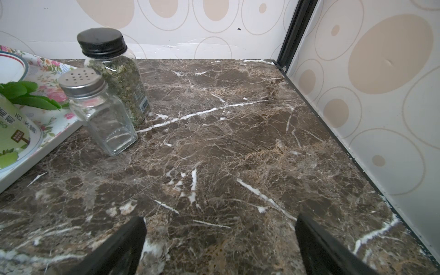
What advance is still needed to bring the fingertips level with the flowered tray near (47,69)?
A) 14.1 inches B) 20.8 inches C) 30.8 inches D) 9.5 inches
D) 9.5 inches

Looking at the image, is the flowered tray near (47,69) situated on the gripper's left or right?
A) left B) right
A) left

